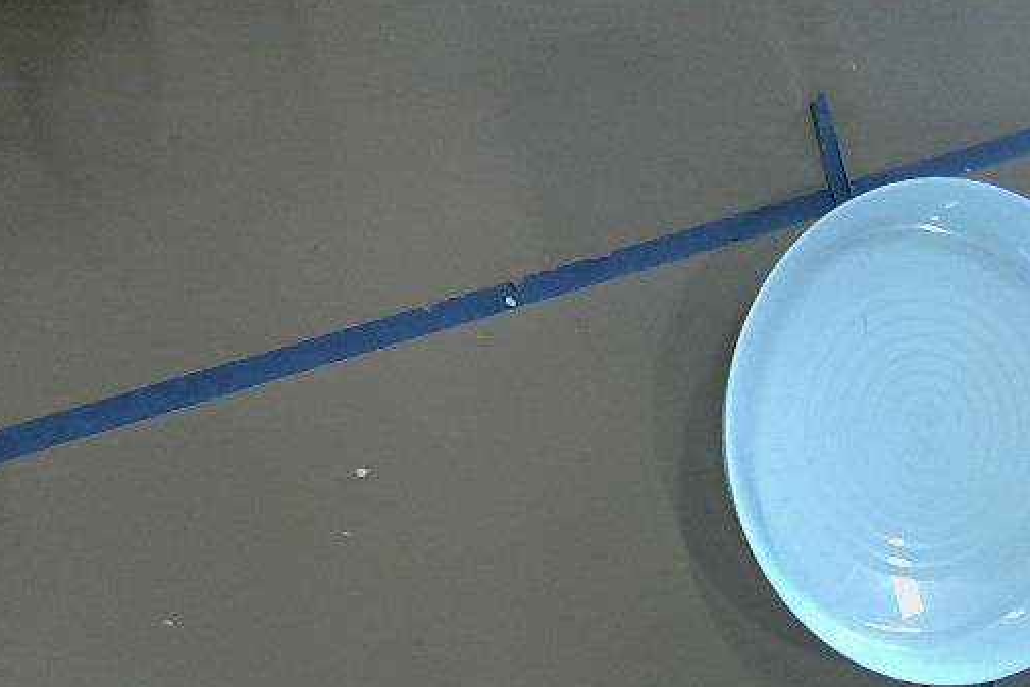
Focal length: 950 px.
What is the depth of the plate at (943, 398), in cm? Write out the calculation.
Actual size ≈ 17.5 cm
Edge pixels: (942, 180), (942, 683)
Size in the image = 683 - 180 = 503 px
Depth = focal length · actual size / size in the image = 950 · 17.5 / 503 = 33.1 cm
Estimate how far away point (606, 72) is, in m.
0.309
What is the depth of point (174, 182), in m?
0.282
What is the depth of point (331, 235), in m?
0.290
